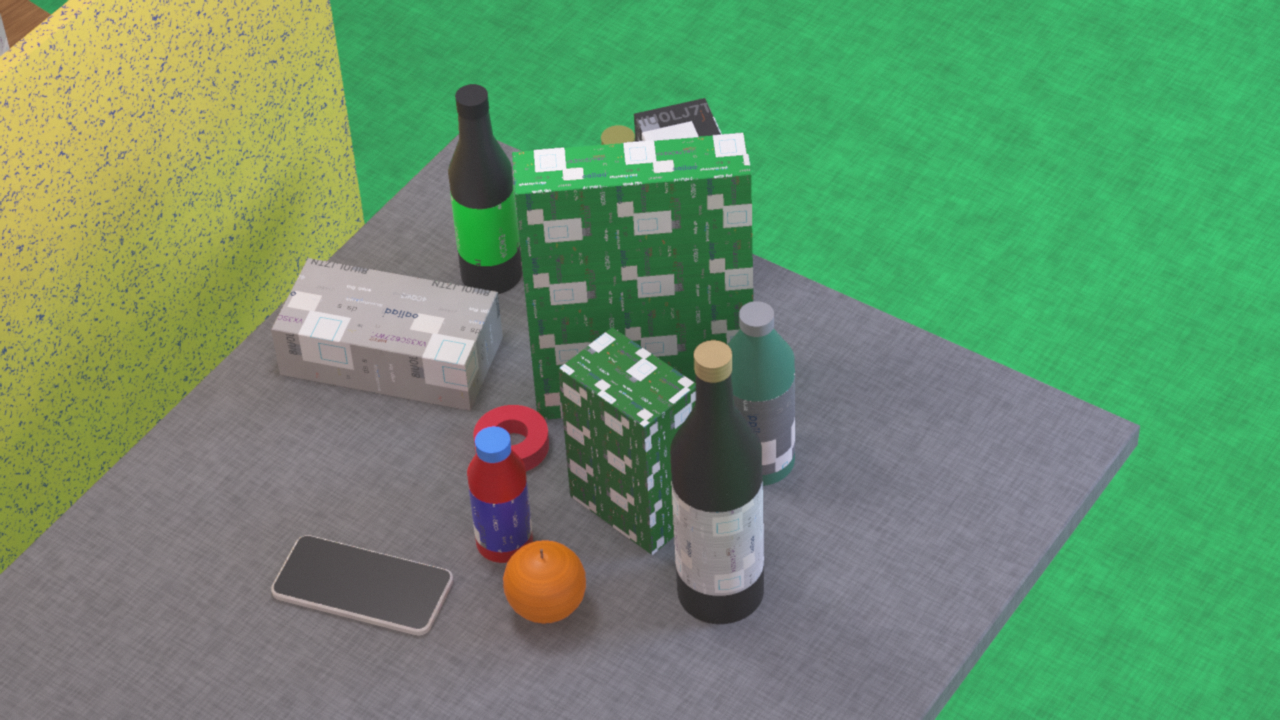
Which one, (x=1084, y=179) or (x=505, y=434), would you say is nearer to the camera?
(x=505, y=434)

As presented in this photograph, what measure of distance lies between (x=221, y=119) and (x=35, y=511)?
435mm

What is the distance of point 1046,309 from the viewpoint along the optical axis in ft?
11.921

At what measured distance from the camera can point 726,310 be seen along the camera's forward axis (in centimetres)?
255.2

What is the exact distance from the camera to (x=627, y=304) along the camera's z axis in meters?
2.537

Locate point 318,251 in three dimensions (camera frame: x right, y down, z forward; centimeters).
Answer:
(-35.1, -11.8, 311.5)

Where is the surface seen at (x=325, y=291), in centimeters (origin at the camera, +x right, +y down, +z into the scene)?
(-29.5, -6.4, 267.7)

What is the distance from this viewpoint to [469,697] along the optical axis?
2426mm

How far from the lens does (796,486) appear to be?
2572 mm

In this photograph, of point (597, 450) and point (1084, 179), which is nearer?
point (597, 450)

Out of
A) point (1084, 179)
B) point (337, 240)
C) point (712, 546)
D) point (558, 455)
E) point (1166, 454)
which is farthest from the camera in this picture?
point (1084, 179)

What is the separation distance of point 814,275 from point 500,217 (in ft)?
3.508

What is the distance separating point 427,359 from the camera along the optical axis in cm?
261.4

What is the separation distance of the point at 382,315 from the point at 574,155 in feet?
0.981

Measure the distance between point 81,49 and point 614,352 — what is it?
1.937ft

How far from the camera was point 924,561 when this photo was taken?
2.507 meters

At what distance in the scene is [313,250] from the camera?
3.106 meters
